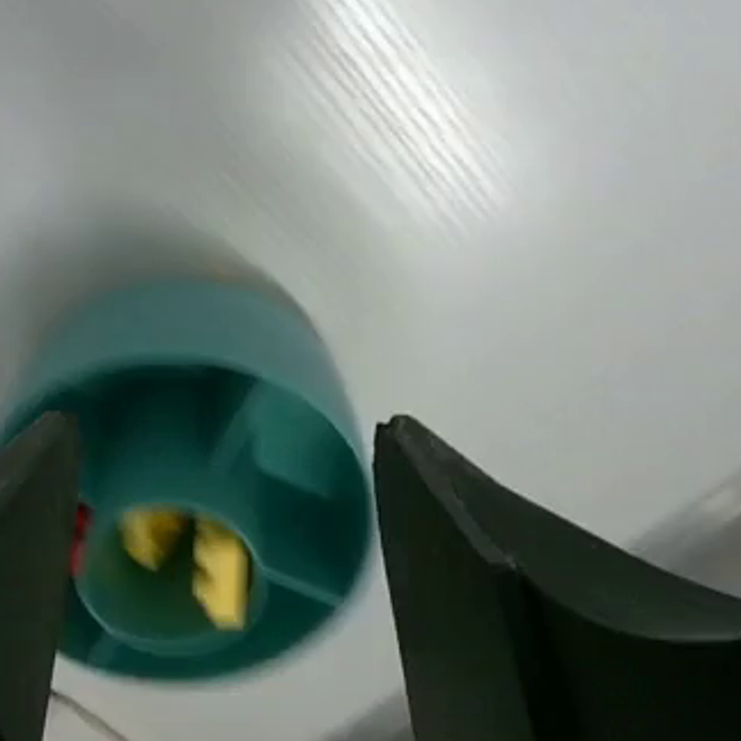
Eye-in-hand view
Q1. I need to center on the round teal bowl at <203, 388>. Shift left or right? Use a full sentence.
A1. To center on the round teal bowl at <203, 388>, the arm must translate left.

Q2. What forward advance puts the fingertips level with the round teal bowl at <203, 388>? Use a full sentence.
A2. The axial distance from the jaws to the round teal bowl at <203, 388> is 133 mm.

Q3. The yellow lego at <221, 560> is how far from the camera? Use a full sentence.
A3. Looking through the camera, the yellow lego at <221, 560> is about 297 mm away.

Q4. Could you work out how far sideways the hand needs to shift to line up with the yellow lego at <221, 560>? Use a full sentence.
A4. Centering the tool tip on the yellow lego at <221, 560> calls for a sideways translation of 3 mm left.

